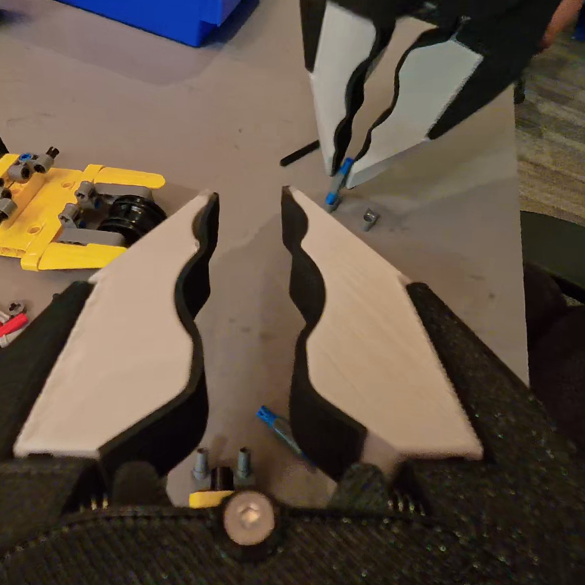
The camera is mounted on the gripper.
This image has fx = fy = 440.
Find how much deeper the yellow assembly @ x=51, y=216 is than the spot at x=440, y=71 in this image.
roughly 3 cm
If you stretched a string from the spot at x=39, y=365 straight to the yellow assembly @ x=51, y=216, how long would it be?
roughly 15 cm
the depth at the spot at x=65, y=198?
roughly 20 cm
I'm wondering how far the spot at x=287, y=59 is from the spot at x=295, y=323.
roughly 25 cm
